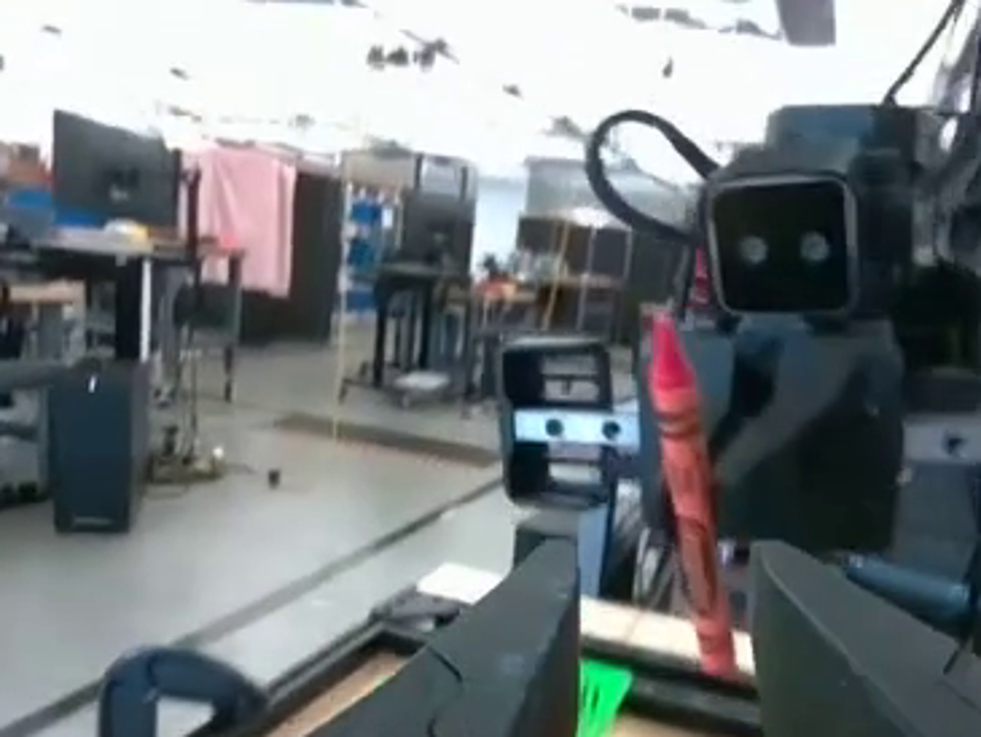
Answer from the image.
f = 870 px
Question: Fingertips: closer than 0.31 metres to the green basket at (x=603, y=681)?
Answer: No.

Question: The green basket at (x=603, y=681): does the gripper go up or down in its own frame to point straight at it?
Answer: Down.

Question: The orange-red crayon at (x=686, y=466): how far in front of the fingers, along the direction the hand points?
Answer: 0.070 metres.

